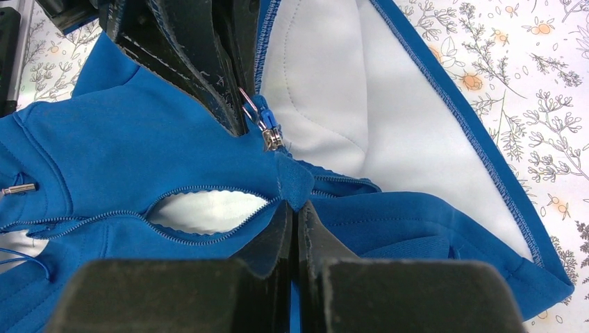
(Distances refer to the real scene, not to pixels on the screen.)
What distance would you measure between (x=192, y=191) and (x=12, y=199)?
0.181m

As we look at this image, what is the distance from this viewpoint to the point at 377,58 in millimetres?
325

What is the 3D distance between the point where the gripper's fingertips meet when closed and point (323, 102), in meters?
0.102

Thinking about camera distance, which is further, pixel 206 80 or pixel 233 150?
pixel 233 150

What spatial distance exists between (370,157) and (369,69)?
0.323 feet

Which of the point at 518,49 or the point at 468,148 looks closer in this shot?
the point at 468,148

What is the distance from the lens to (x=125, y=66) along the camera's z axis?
30.7 centimetres

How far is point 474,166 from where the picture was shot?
0.944ft

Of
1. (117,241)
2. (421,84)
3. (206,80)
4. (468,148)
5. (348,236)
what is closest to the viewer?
(206,80)

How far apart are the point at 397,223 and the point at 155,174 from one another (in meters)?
0.229

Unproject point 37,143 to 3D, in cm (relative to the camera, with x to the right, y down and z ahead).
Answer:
(-24.4, -2.5, 27.9)

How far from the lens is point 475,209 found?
0.277m

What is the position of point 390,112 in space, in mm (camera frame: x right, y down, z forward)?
(96, -60, 308)

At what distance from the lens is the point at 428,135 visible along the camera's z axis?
0.299 m

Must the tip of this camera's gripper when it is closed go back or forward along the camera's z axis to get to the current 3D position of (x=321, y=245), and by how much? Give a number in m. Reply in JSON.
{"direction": "back", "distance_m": 0.061}

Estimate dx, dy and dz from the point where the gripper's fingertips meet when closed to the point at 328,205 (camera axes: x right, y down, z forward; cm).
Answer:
(2.4, 0.8, 6.9)

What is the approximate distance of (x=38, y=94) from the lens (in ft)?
1.120

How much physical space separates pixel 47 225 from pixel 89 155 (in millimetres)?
71

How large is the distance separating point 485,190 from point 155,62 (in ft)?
0.954

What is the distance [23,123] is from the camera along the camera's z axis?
0.281 meters

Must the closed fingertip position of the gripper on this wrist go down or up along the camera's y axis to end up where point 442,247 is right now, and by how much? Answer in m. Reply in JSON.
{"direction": "down", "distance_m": 0.043}

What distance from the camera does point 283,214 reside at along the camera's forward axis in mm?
120

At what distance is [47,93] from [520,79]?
0.521 metres

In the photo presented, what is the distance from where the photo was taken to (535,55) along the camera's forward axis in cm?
31.7

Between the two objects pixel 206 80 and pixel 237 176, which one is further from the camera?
pixel 237 176

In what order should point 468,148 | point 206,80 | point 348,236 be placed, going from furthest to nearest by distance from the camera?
point 468,148, point 348,236, point 206,80

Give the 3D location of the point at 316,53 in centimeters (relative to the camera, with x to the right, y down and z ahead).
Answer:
(1.4, -8.7, 22.2)
